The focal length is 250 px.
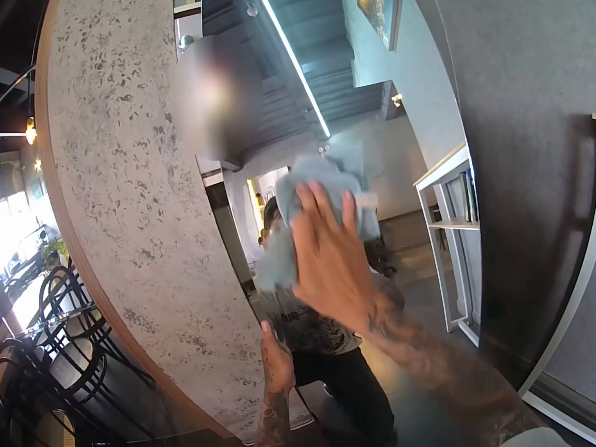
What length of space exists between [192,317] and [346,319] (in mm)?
396

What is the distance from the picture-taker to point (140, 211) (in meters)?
0.418

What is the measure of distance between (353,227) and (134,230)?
16.18 inches

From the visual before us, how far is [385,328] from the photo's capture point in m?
0.261

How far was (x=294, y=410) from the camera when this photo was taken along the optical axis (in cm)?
41.4

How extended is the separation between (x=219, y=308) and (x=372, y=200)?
1.356 ft

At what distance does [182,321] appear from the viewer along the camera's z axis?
19.90 inches

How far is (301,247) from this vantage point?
293 millimetres

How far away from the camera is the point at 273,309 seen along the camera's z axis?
0.778m

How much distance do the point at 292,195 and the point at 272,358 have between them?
258mm

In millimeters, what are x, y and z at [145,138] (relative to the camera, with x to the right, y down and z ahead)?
(-290, -155, 388)

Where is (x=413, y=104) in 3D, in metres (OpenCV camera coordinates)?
(0.731, -0.783, 1.377)

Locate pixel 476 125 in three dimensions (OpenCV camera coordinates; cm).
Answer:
(54.2, -30.9, 59.1)

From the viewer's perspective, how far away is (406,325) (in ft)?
0.840

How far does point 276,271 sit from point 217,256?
0.844ft

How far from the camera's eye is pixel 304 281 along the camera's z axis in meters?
0.290

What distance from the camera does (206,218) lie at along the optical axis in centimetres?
47.2
